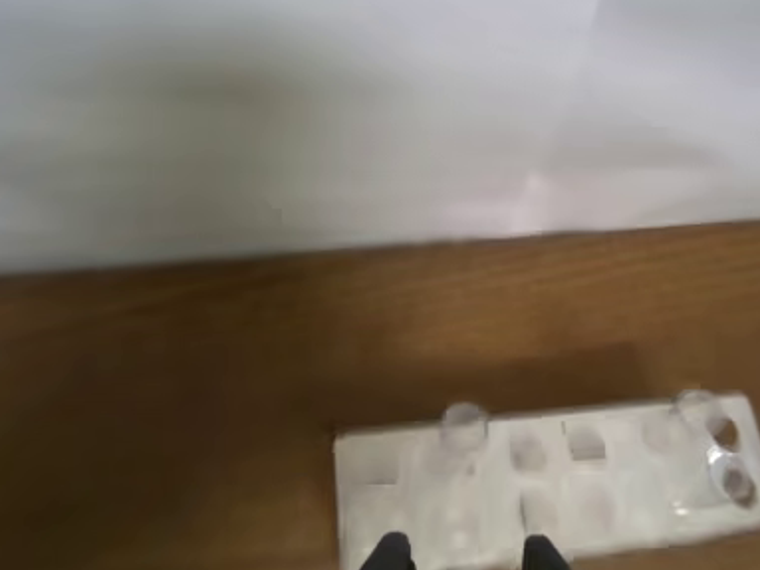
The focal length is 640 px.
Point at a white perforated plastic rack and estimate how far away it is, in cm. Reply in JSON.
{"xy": [630, 475], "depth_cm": 25.4}
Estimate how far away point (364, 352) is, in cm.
35.6
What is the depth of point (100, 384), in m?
0.33
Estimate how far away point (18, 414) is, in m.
0.32
